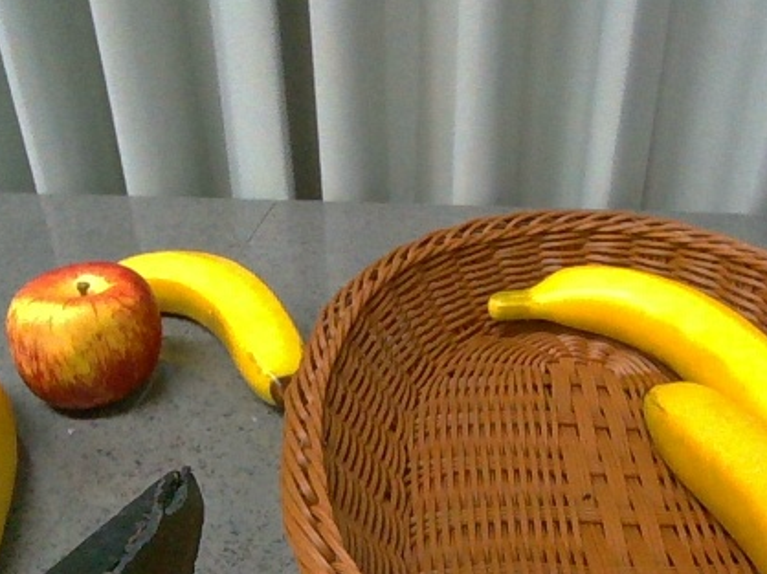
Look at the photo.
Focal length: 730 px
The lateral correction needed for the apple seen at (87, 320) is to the left.
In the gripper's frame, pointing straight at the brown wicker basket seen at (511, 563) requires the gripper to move down.
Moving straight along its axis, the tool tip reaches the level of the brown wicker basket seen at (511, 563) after 118 millimeters.
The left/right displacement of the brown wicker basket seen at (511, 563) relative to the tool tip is 28 millimeters to the right.
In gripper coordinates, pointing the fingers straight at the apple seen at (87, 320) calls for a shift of 165 millimeters to the left and 103 millimeters down.
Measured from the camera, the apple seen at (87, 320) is 345 millimeters away.
